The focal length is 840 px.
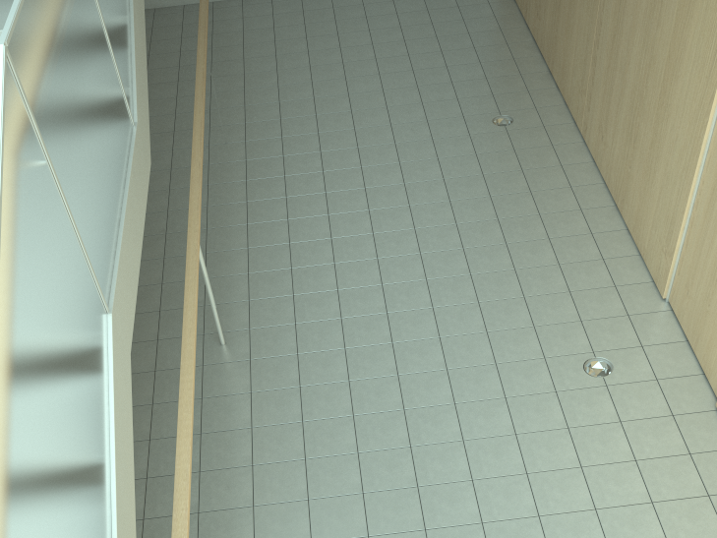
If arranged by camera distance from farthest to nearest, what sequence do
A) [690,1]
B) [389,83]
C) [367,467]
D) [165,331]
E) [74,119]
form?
[389,83] > [165,331] > [690,1] > [367,467] > [74,119]

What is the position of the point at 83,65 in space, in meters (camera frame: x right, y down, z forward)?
(-1.14, -0.79, 3.95)

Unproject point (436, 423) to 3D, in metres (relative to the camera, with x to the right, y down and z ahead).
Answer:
(0.48, 0.91, 5.16)

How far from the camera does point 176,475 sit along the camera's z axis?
12.6ft

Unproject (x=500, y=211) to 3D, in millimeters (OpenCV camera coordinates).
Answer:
(1102, -414, 6979)

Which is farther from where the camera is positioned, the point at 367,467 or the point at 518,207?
the point at 518,207

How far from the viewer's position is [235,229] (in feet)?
23.2

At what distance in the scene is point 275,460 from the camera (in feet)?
16.4

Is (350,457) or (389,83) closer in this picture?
(350,457)

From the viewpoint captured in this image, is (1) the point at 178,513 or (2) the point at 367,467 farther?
(2) the point at 367,467

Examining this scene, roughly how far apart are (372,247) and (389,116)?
1969mm

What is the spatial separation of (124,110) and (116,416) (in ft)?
6.14

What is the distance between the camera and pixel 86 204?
3.55 m

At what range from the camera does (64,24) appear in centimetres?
378

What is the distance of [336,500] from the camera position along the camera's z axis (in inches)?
186

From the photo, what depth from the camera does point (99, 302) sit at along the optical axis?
11.3 ft

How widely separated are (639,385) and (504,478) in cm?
117

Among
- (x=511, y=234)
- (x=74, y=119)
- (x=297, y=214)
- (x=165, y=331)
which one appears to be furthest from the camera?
(x=297, y=214)

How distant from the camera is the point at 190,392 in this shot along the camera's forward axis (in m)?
4.29

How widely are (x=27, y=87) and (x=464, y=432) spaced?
119 inches

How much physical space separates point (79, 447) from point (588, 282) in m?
4.27

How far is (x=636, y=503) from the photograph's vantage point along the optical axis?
4.54 metres

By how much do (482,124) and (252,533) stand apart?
15.4 feet
